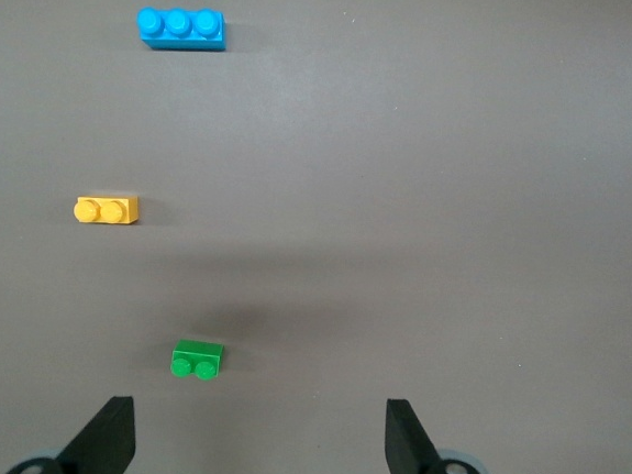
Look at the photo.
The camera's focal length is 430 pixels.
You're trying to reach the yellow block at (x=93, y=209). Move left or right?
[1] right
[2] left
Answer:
[2] left
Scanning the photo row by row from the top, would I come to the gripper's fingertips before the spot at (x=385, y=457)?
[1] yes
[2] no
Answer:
[1] yes
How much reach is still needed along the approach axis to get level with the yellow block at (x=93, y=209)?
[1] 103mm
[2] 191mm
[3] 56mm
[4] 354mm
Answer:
[4] 354mm
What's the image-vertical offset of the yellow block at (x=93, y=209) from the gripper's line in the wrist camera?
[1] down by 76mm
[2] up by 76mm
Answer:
[2] up by 76mm
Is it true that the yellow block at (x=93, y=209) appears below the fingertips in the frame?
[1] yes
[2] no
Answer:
[2] no
